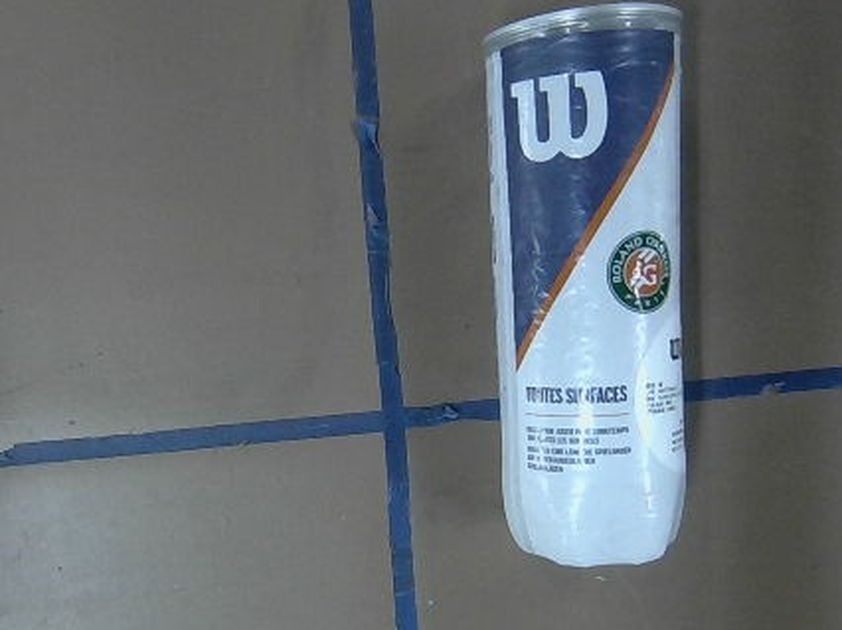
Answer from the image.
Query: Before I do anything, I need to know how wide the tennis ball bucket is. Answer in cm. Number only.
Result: 7.1
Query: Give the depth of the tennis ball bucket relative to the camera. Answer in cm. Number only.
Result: 34.8
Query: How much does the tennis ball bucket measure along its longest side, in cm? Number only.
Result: 21.2
